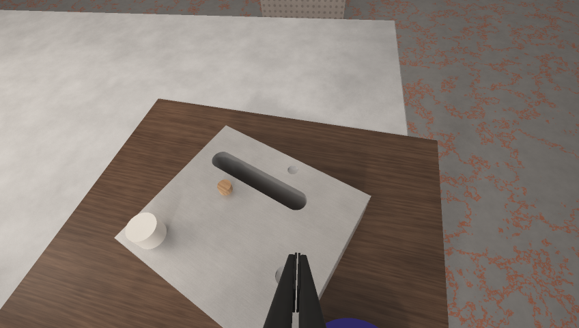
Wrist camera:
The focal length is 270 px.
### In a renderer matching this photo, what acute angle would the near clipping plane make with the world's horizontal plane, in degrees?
34°.

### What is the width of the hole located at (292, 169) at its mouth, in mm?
11 mm.

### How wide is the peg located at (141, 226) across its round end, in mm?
27 mm.

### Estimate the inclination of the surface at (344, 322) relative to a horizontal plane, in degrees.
0°.

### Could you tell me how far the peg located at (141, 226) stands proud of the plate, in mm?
20 mm.

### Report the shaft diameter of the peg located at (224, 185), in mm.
14 mm.

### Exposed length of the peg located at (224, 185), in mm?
8 mm.

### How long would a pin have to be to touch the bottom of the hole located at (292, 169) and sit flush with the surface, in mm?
4 mm.

